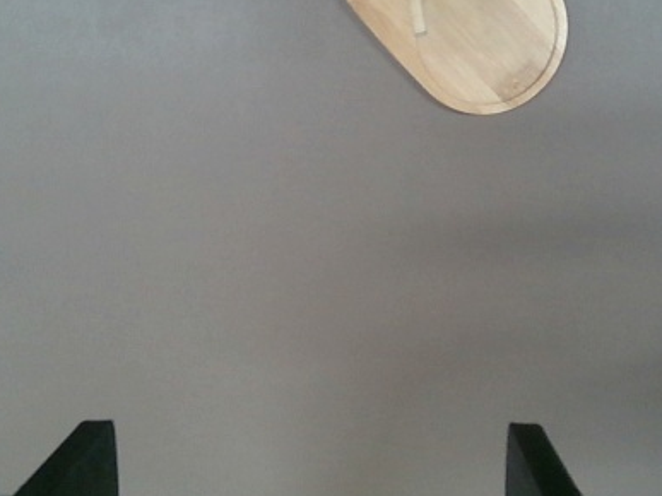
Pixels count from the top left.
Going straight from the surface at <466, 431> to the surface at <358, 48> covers 38.3 cm.
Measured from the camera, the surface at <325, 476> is 67.7 cm away.
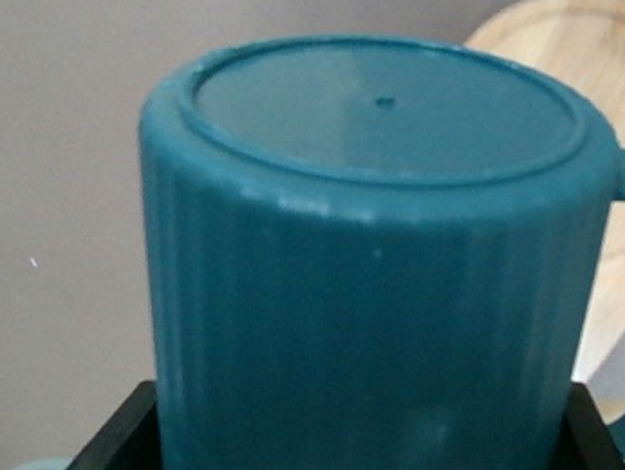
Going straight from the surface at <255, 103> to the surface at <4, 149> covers 33.5 cm.
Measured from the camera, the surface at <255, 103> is 10.6 cm away.
